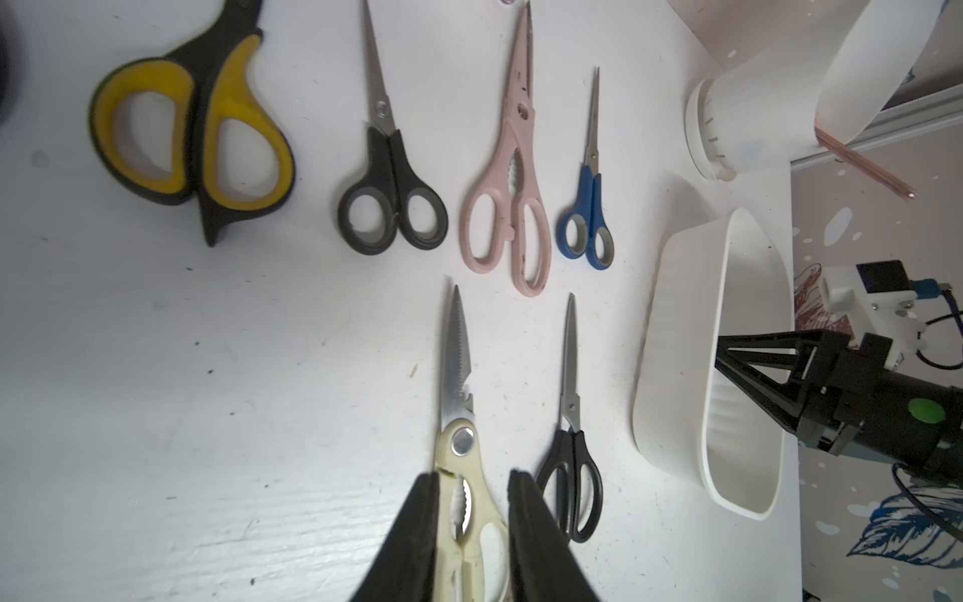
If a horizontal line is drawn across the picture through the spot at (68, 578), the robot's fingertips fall above it.
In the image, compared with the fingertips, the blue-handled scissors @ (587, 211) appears higher.
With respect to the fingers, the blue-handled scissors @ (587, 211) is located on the right.
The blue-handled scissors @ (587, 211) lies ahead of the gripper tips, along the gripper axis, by 21.2 cm.
